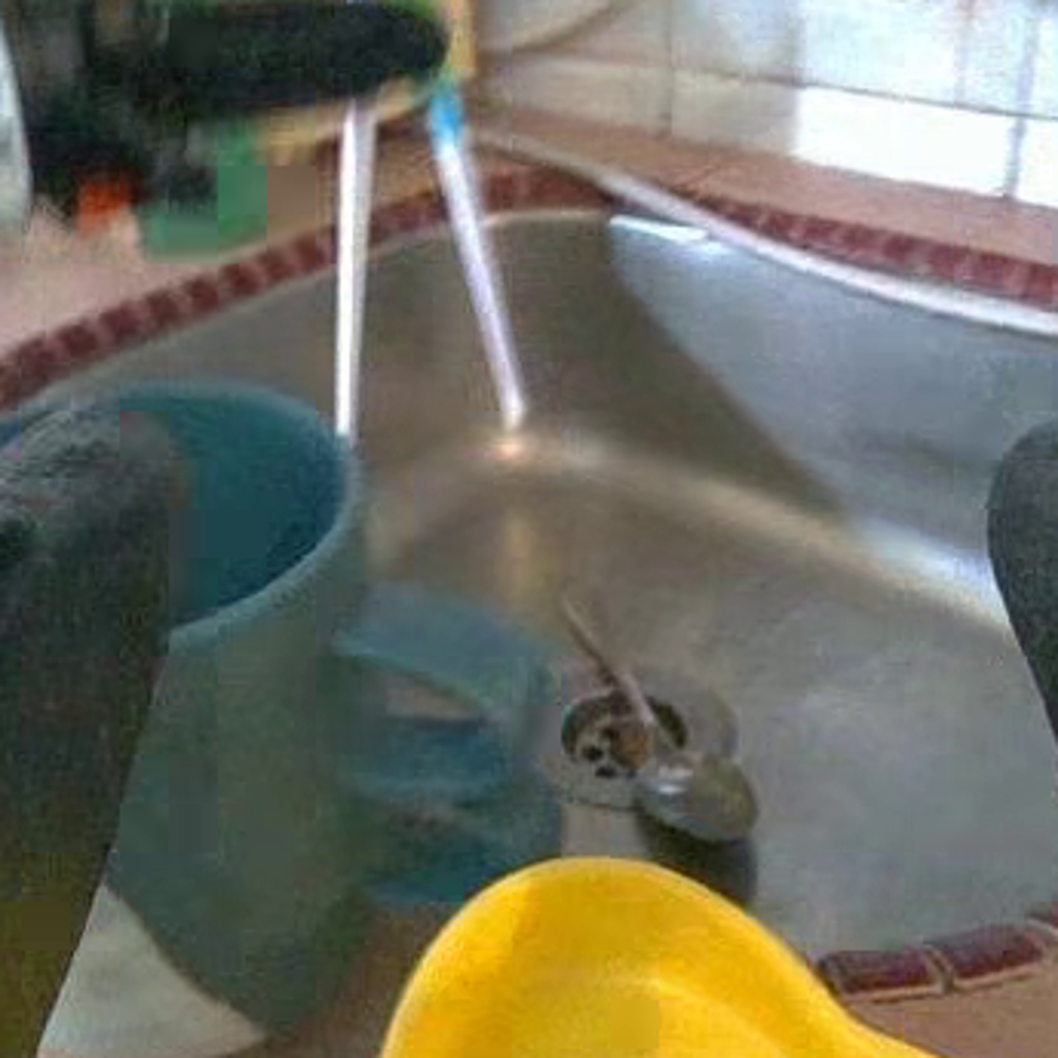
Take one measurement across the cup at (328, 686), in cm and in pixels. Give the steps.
Actual size ≈ 9.5 cm
Opposite edges: (295, 1021), (352, 454)
Size in pixels = √((352 − 295)² + (1021 − 454)²) = 570 px
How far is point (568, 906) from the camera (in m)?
0.152
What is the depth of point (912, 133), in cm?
55.7
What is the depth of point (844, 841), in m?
0.435
